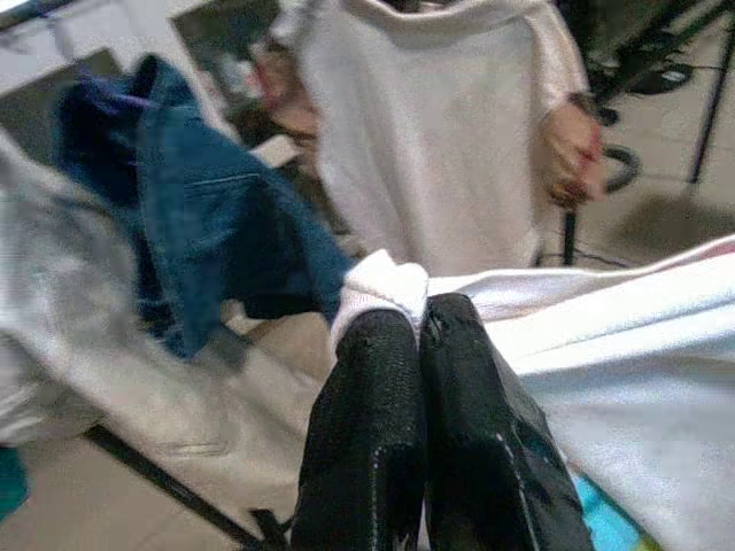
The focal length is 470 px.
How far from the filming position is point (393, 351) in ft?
0.236

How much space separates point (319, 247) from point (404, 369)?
32.8cm

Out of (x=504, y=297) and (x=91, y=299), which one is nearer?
(x=504, y=297)

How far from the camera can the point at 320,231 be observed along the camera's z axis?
0.390 meters

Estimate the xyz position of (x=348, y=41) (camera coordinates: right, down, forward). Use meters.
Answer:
(-0.025, -0.267, 0.532)

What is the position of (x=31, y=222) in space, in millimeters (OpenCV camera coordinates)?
(-234, -37, 321)

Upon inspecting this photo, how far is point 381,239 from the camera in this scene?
72.5 cm

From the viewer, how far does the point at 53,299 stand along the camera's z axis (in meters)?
0.297

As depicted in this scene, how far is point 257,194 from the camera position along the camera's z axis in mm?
369

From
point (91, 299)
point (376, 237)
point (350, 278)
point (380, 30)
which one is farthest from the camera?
point (376, 237)

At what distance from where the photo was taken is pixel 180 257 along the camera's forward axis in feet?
1.233

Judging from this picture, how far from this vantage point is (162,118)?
340mm

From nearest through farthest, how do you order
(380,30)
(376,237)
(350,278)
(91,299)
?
1. (350,278)
2. (91,299)
3. (380,30)
4. (376,237)

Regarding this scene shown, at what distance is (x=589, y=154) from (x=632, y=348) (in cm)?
49.0

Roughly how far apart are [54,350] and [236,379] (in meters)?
0.201

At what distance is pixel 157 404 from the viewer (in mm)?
353

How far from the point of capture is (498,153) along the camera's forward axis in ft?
1.921

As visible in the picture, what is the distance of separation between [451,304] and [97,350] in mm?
304

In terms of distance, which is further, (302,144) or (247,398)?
(302,144)

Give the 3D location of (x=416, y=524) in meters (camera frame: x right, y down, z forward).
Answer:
(0.006, 0.033, 0.062)

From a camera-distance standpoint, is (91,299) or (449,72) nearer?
(91,299)

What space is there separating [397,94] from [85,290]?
0.394 m

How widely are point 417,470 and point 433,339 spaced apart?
0.077 feet
